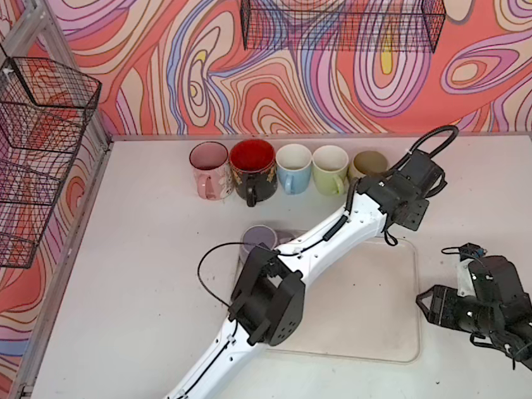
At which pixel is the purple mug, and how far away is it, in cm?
(258, 234), 94.0 cm
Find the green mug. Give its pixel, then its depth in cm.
(330, 170), 102.8 cm
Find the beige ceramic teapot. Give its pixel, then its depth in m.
(360, 162), 1.092 m
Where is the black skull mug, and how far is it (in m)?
(253, 169), 1.020 m
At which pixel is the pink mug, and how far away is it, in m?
(209, 162), 1.064 m
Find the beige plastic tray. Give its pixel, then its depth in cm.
(364, 305), 91.7 cm
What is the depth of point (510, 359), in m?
0.633
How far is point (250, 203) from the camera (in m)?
1.015
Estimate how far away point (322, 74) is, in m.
1.132
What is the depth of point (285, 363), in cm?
87.0
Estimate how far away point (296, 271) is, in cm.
62.1
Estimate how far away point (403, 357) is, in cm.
86.2
